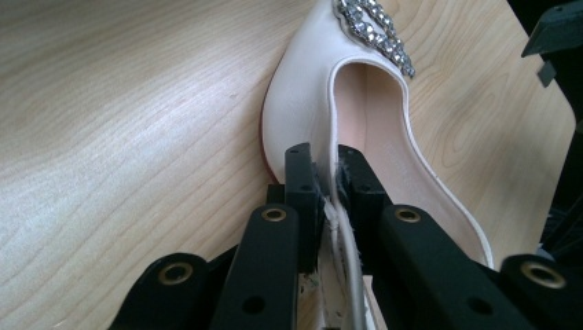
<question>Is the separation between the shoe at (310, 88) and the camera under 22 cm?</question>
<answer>Yes.</answer>
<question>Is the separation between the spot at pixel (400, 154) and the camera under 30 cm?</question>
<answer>Yes.</answer>
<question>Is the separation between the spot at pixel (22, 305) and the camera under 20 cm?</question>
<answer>Yes.</answer>
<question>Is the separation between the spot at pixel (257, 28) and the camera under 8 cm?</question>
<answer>No.</answer>
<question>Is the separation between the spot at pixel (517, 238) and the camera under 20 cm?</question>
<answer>No.</answer>
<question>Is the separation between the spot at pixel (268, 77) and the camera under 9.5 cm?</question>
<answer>No.</answer>
